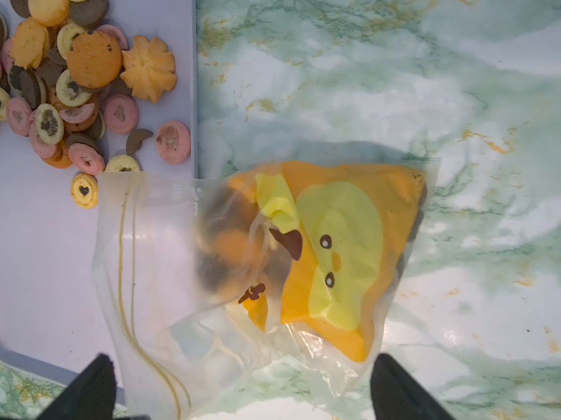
Is the lilac tray at (36, 257) positioned less than 25 inches from the arm's fingertips?
Yes

